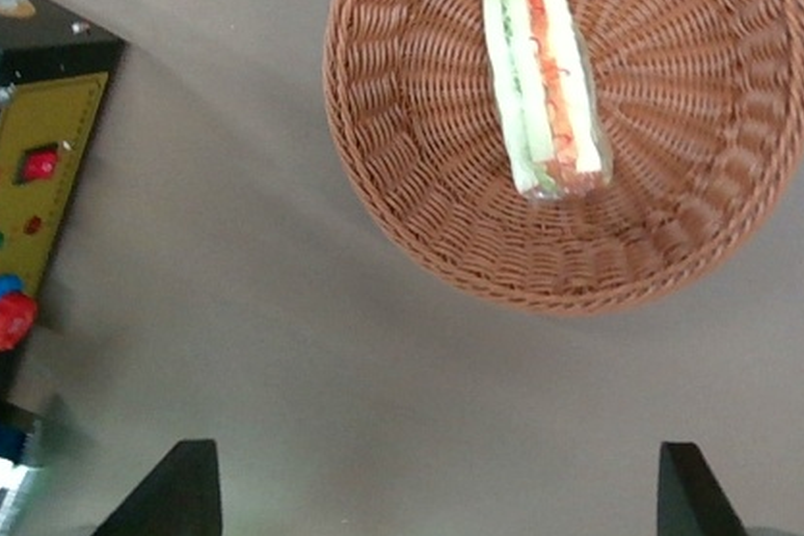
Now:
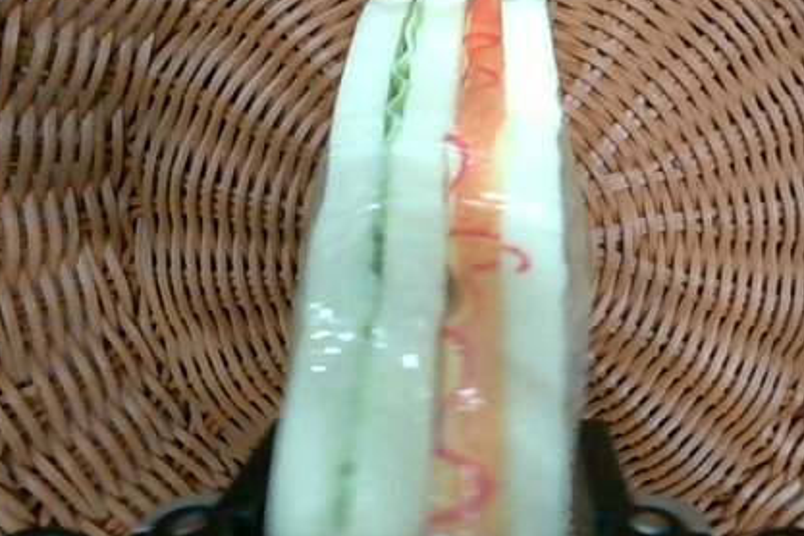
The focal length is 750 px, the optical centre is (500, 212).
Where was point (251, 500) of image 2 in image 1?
on the gripper
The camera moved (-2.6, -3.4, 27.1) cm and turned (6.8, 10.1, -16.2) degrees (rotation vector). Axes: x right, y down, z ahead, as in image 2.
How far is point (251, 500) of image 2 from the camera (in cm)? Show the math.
Match in image 1: it moves with the camera, so can't triangulate
Depth ≈ 12.4 cm
